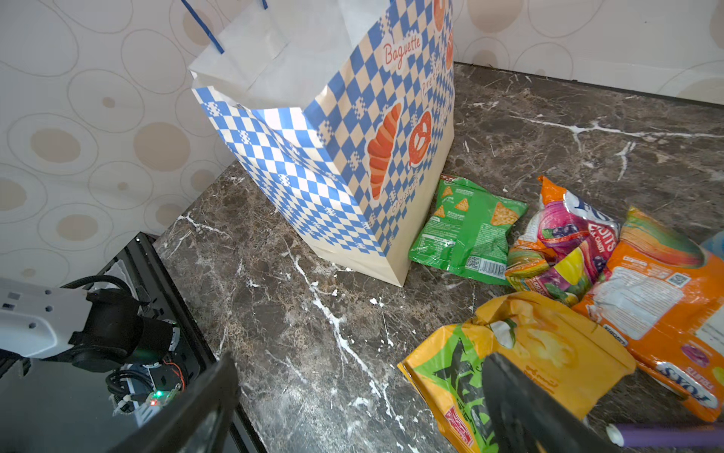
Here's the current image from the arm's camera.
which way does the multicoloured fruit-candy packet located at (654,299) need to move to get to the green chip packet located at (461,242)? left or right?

Left

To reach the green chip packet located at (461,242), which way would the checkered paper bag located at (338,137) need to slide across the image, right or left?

Right

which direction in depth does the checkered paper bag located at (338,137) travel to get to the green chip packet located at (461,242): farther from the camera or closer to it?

Farther

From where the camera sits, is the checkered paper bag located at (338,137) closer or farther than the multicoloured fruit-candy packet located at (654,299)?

Closer

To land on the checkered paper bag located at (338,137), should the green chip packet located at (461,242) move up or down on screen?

Up

